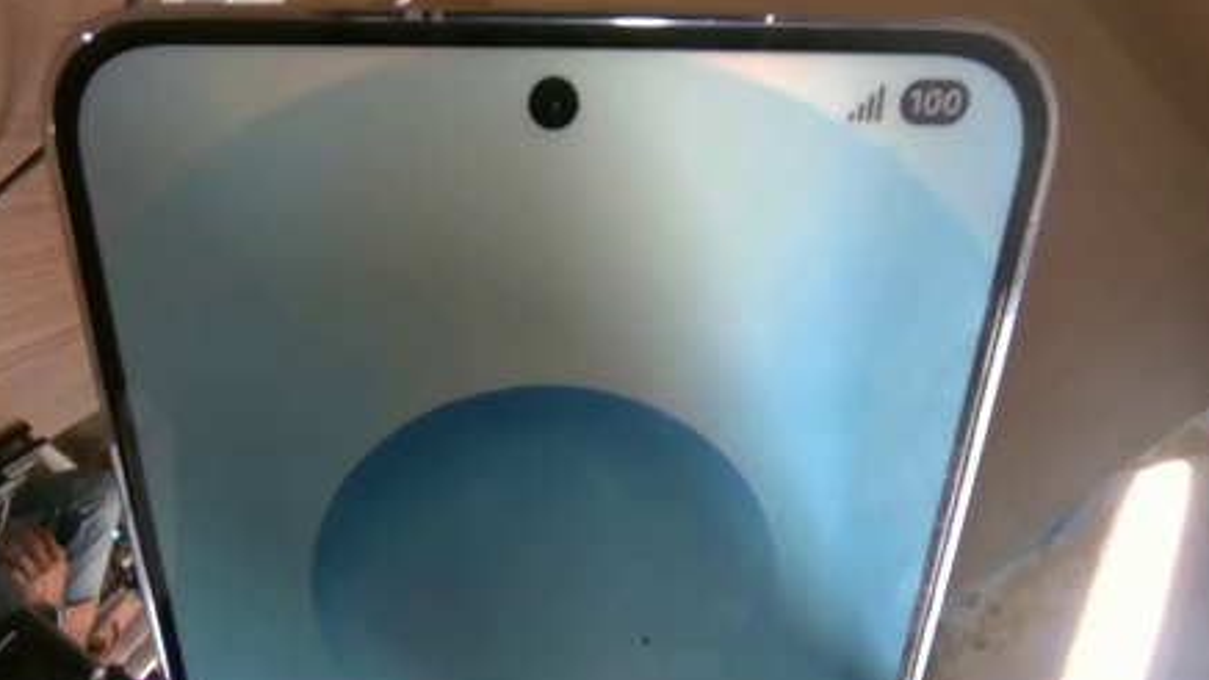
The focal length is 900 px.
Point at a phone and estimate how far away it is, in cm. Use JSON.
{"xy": [551, 283], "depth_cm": 6.6}
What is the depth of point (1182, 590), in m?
2.43
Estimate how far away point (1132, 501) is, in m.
2.39
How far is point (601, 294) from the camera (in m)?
0.07
